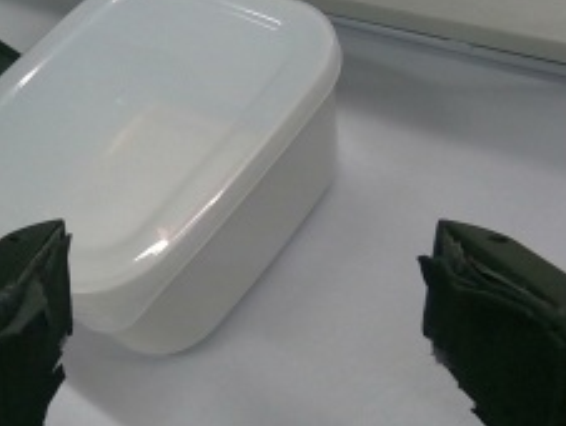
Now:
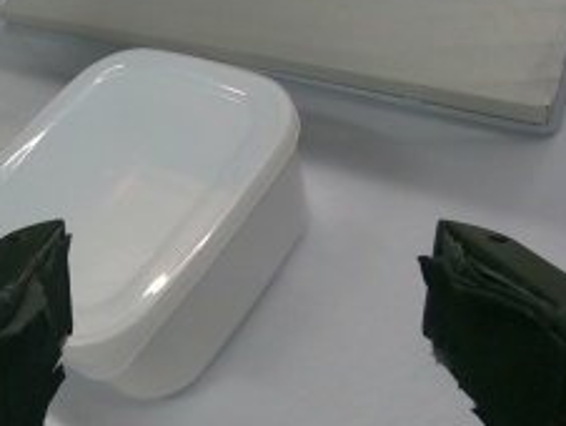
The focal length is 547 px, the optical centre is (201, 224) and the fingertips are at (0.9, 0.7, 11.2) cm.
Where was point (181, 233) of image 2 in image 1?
[197, 179]
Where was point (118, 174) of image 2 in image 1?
[130, 108]
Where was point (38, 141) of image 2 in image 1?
[40, 69]
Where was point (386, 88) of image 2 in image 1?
[431, 29]
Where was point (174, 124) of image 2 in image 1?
[198, 54]
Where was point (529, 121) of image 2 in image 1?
out of view
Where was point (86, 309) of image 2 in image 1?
[90, 255]
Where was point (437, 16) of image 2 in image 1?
out of view
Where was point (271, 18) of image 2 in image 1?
out of view
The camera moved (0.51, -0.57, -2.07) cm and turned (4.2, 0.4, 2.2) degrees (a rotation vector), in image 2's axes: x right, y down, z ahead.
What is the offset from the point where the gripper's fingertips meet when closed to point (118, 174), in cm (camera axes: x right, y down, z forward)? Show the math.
In image 1: (130, 108)
Lens distortion: small
Corrected for the turn = (130, 108) rotated by (-4.2, -0.4, -2.2) degrees = (123, 152)
Parallax in y = 152 - 174 = -22 px
Pixels from centre = 152 - 224 = -72 px
Depth = (focal length × move down - pixels from centre × move ahead) / parallax = (547 × (-0.57) - (-72) × (-2.07)) / (-22) = (-311.79 - 149.04) / (-22) = -460.83 / (-22) = 20.9 cm
Right of the camera = (x - centre x) × depth / focal length = (118 - 201) × 20.9 / 547 = -3.2 cm
Down from the camera = (y - centre y) × depth / focal length = (174 - 224) × 20.9 / 547 = -1.9 cm
Offset = (right, down, depth) - fingertips = (-3.2, -1.9, 20.9) - (0.9, 0.7, 11.2) = (-4.1, -2.6, 9.7) cm
Between the fingers? no
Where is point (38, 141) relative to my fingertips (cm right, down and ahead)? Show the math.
In image 1: (40, 69)
Lens distortion: small
Corrected for the turn = (40, 69) rotated by (-4.2, -0.4, -2.2) degrees = (34, 117)
Parallax in y = 117 - 141 = -24 px
Pixels from centre = 117 - 224 = -107 px
Depth = (focal length × move down - pixels from centre × move ahead) / parallax = (547 × (-0.57) - (-107) × (-2.07)) / (-24) = (-311.79 - 221.49) / (-24) = -533.28 / (-24) = 22.2 cm
Right of the camera = (x - centre x) × depth / focal length = (38 - 201) × 22.2 / 547 = -6.6 cm
Down from the camera = (y - centre y) × depth / focal length = (141 - 224) × 22.2 / 547 = -3.4 cm
Offset = (right, down, depth) - fingertips = (-6.6, -3.4, 22.2) - (0.9, 0.7, 11.2) = (-7.5, -4.1, 11.0) cm
Between the fingers? no
